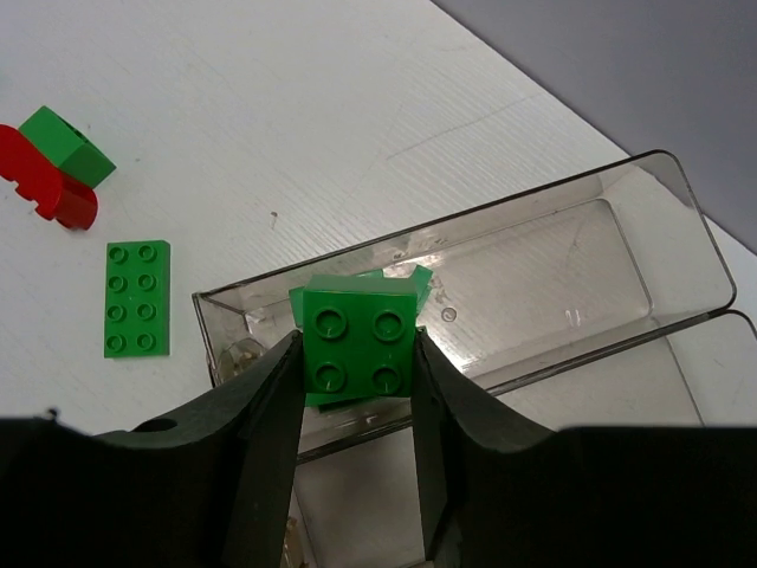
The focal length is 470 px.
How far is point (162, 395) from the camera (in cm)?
25.1
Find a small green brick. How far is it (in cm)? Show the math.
Position in the image: (358, 320)
Opposite edges: (356, 397), (360, 278)
Size in the image = sqrt((360 - 356)^2 + (397 - 278)^2) = 119 px
Real size ≈ 3.7 cm
Depth = focal length * real size / size in the image = 470 * 3.7 / 119 = 14.6 cm
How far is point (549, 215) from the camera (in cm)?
26.9
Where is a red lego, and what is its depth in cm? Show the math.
Position in the image: (64, 200)
Opposite edges: (26, 199), (52, 166)
Size in the image = sqrt((52 - 26)^2 + (199 - 166)^2) = 42 px
Real size ≈ 2.2 cm
Depth = focal length * real size / size in the image = 470 * 2.2 / 42 = 24.6 cm
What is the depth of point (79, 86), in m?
0.277
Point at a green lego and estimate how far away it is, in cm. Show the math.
Position in the image: (137, 275)
Opposite edges: (137, 241), (137, 356)
Size in the image = 356 - 241 = 115 px
Real size ≈ 6.3 cm
Depth = focal length * real size / size in the image = 470 * 6.3 / 115 = 25.7 cm
